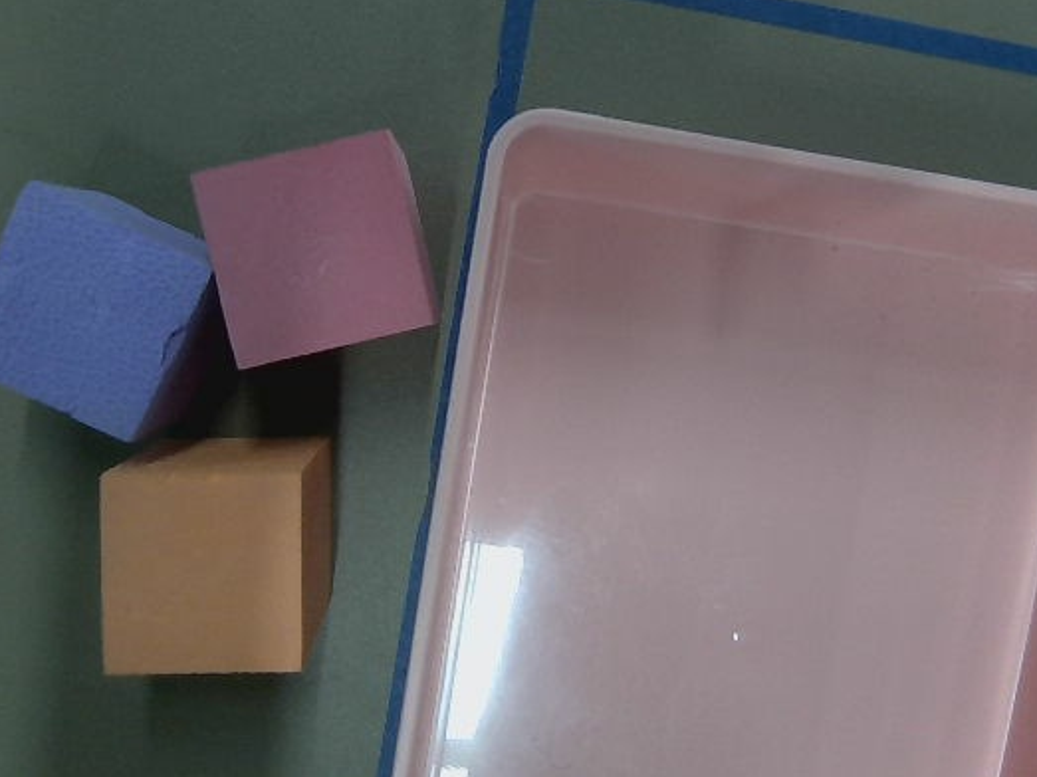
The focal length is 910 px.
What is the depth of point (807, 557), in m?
0.337
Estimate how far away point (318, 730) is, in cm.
33.2
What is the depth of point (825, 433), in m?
0.335
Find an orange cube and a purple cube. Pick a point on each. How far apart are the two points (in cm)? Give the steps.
Orange cube: pixel (217, 554), depth ≈ 26.9 cm
Purple cube: pixel (80, 308), depth ≈ 26.2 cm
Difference in the image plane ≈ 8.1 cm
Depth difference = 26.9 - 26.2 = 0.7 cm
Distance = sqrt(difference in the image plane^2 + depth difference^2) = sqrt(8.1^2 + 0.7^2) = 8.1 cm
